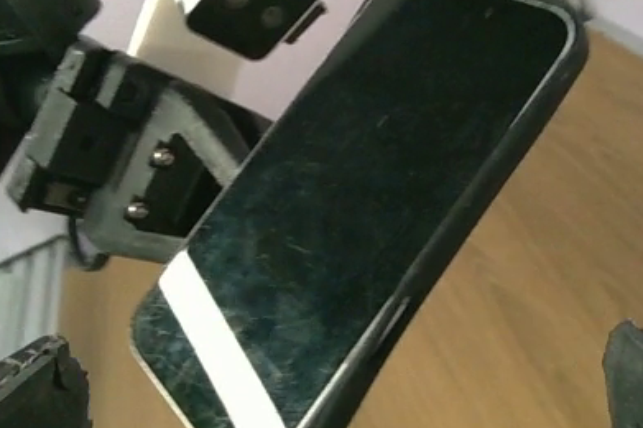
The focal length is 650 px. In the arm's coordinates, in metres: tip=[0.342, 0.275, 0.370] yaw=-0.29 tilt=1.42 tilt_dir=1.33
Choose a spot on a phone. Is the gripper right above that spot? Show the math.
Phone: at (268, 326)
Going straight down, the gripper lands: below the picture
Offset right in the picture ≈ -0.036 m
Offset up in the picture ≈ 0.053 m
Picture right, in the arm's axes = (cos(yaw), sin(yaw)) = (cos(-0.29), sin(-0.29)) = (0.958, -0.286)
Picture up, in the arm's axes = (-sin(yaw), cos(yaw)) = (0.286, 0.958)
Move = offset right × picture right + offset up × picture up = -0.036 × (0.958, -0.286) + 0.053 × (0.286, 0.958) = (-0.019, 0.061) m
Target = tip + move = (0.342, 0.275) + (-0.019, 0.061) = (0.323, 0.336) m
Length of the move = √((-0.019)² + 0.061²) = 0.064 m
Lined up (within 0.02 m)? 0.064 ≥ 0.02, so no
